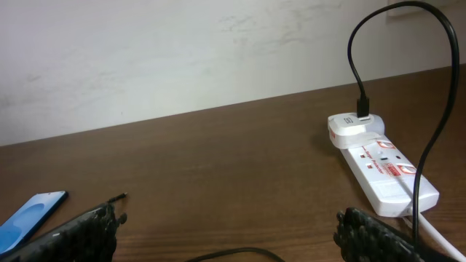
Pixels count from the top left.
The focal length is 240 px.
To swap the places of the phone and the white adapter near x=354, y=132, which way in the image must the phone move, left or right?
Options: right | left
right
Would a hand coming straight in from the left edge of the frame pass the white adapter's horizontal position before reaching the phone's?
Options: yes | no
no
